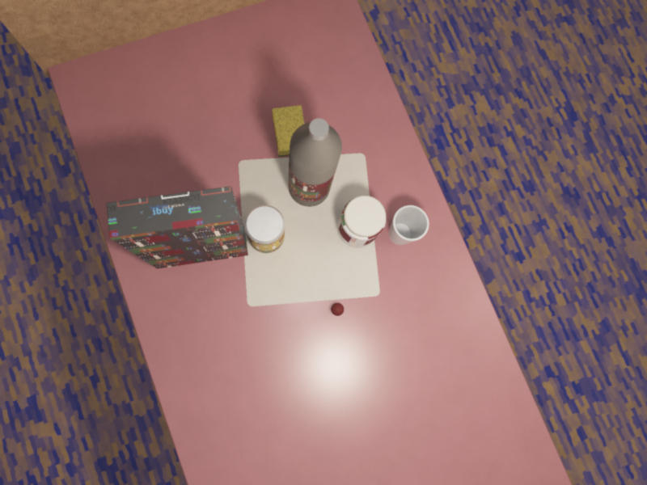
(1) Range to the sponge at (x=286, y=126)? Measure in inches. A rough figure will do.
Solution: approximately 45 inches
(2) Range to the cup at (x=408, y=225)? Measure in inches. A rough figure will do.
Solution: approximately 45 inches
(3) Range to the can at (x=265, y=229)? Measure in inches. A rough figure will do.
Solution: approximately 40 inches
